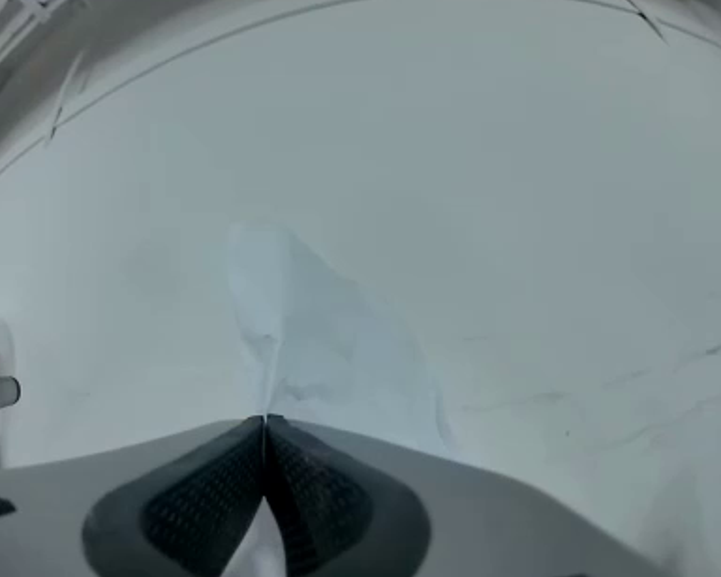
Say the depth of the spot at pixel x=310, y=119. 21.9in.
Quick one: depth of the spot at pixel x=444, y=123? 21.3in.
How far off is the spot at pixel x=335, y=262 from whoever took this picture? 19.2in.
